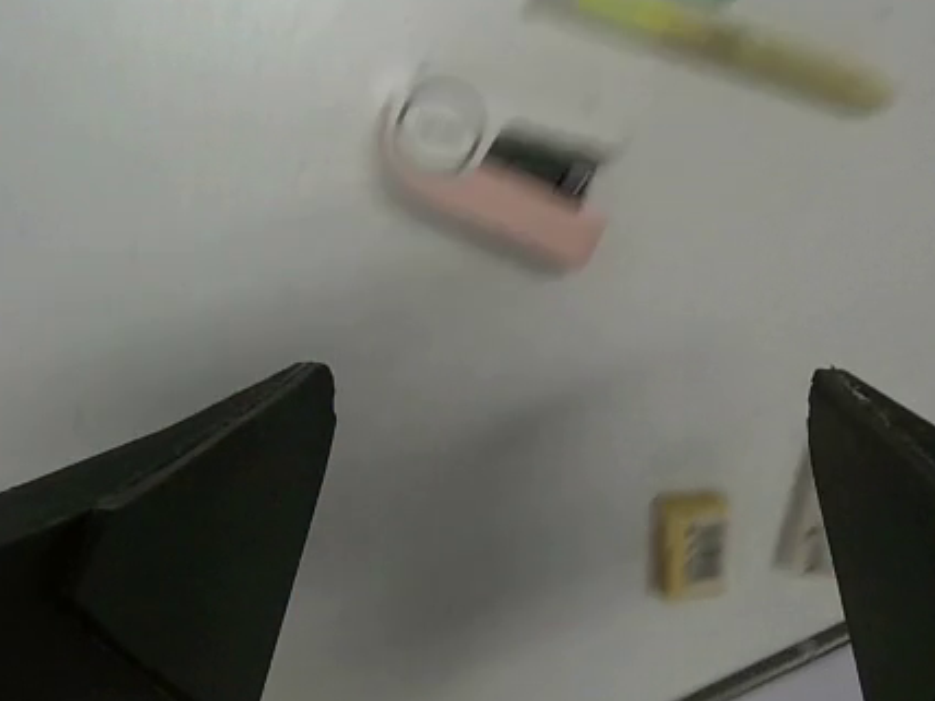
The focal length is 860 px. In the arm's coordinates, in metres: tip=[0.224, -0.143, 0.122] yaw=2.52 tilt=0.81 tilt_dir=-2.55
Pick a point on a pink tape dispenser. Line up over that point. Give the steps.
Pink tape dispenser: pixel (510, 173)
Where the gripper would land: (455, 299)
Offset right in the image ≈ 0.011 m
Offset up in the image ≈ 0.036 m
Image right, in the arm's axes = (cos(yaw), sin(yaw)) = (cos(2.52), sin(2.52)) = (-0.813, 0.582)
Image up, in the arm's axes = (-sin(yaw), cos(yaw)) = (-0.582, -0.813)
Move = offset right × image right + offset up × image up = 0.011 × (-0.813, 0.582) + 0.036 × (-0.582, -0.813) = (-0.030, -0.023) m
Target = tip + move = (0.224, -0.143) + (-0.030, -0.023) = (0.194, -0.166) m
Distance to move = √((-0.030)² + (-0.023)²) = 0.038 m
Lined up already (within 0.02 m)? 0.038 ≥ 0.02, so no
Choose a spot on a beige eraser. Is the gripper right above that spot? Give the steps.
Beige eraser: pixel (689, 520)
Where the gripper would land: (455, 299)
Offset right in the image ≈ 0.071 m
Offset up in the image ≈ -0.073 m
Image right, in the arm's axes = (cos(yaw), sin(yaw)) = (cos(2.52), sin(2.52)) = (-0.813, 0.582)
Image up, in the arm's axes = (-sin(yaw), cos(yaw)) = (-0.582, -0.813)
Move = offset right × image right + offset up × image up = 0.071 × (-0.813, 0.582) + (-0.073) × (-0.582, -0.813) = (-0.015, 0.101) m
Target = tip + move = (0.224, -0.143) + (-0.015, 0.101) = (0.209, -0.042) m
Distance to move = √((-0.015)² + 0.101²) = 0.102 m
Lined up (within 0.02 m)? 0.102 ≥ 0.02, so no
